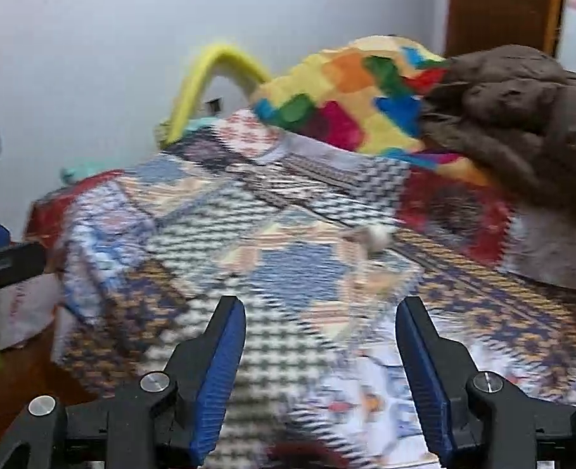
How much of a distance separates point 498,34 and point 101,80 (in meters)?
2.549

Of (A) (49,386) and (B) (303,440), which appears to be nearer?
(B) (303,440)

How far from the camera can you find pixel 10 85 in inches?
36.95

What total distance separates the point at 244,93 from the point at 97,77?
27.05 inches

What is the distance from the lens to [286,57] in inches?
67.45

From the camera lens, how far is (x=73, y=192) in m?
0.628

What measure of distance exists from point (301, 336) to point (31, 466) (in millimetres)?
398

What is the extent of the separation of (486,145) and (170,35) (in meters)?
1.195

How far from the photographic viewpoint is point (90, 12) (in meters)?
1.015

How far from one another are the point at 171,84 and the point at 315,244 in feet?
3.644

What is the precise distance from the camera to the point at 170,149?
0.831m

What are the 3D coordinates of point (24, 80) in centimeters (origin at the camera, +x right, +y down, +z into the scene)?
(-85.1, -46.8, 96.6)

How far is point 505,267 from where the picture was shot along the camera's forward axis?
1.745 ft

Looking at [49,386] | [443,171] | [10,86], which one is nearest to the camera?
[443,171]

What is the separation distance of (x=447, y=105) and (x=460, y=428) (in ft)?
2.625

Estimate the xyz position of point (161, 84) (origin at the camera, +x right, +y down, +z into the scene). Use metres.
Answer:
(-0.485, -0.553, 1.341)

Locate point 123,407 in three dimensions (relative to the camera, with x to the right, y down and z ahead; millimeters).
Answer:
(-36, 37, 74)

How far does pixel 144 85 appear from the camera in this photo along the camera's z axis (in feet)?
4.257

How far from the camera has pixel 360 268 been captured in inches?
20.26

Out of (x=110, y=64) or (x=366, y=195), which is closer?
(x=366, y=195)

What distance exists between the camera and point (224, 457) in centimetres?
39.6

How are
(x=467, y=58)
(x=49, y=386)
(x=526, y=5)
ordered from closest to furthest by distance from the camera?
1. (x=467, y=58)
2. (x=49, y=386)
3. (x=526, y=5)

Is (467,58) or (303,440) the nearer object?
(303,440)
